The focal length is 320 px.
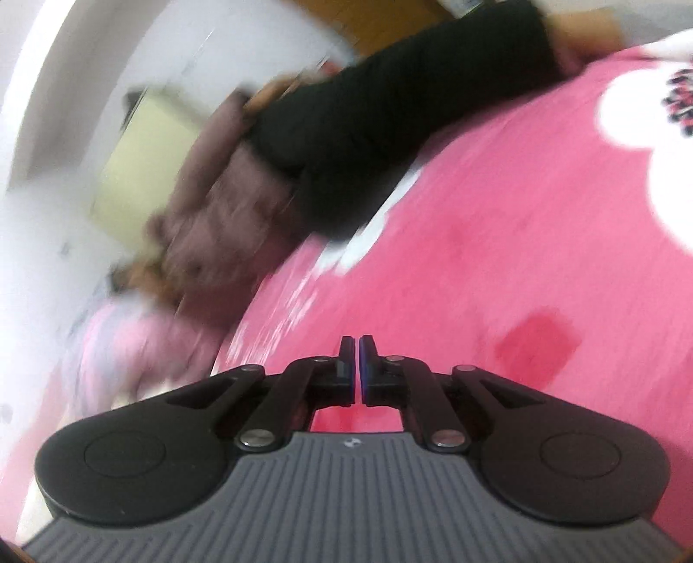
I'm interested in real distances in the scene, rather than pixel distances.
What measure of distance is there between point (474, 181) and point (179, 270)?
2.044 feet

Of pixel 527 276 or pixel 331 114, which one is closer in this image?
pixel 527 276

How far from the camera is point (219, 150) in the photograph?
21.29 inches

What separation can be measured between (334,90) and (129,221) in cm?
215.1

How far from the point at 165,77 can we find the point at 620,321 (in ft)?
8.155

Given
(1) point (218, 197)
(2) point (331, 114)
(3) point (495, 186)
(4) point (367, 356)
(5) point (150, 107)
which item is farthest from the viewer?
(5) point (150, 107)

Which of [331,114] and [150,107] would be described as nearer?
[331,114]

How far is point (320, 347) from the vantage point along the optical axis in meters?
0.287

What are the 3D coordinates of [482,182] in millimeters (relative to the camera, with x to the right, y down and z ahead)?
(100, -75, 229)

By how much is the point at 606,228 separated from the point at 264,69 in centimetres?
210.6

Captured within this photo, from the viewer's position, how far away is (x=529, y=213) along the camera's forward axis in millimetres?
167

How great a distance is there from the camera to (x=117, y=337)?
0.603 meters

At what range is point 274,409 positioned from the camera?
0.225 ft

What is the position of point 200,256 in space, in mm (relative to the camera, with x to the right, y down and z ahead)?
(-332, -50, 647)

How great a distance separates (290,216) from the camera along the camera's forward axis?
1.954ft

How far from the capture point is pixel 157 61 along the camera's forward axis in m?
1.543

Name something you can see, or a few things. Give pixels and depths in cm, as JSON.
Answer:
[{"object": "pink blanket", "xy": [497, 269], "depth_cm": 16.5}]

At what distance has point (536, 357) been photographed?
11.7 centimetres
